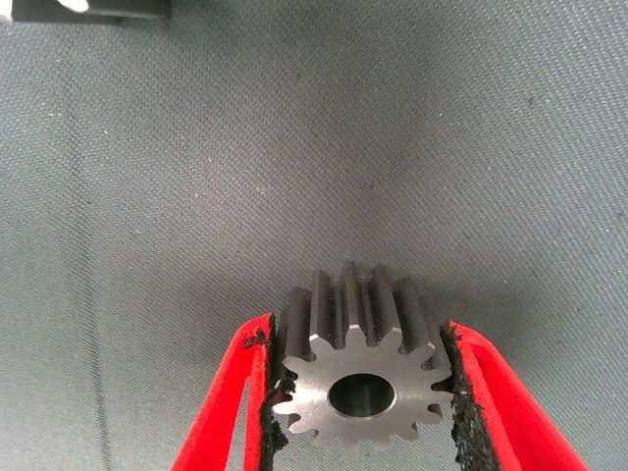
Is pixel (191, 409) further away from the camera than pixel (612, 287)?
A. Yes
B. No
A. Yes
Estimate the camera's range to the smaller gear at (360, 393).
A. 19 centimeters
B. 9 centimeters
B. 9 centimeters
Check whether the distance from the camera to pixel (10, 371) exceeds 6 centimeters.
A. Yes
B. No
A. Yes
the camera and pixel (557, 171) less than 20 centimeters apart?
A. No
B. Yes
B. Yes
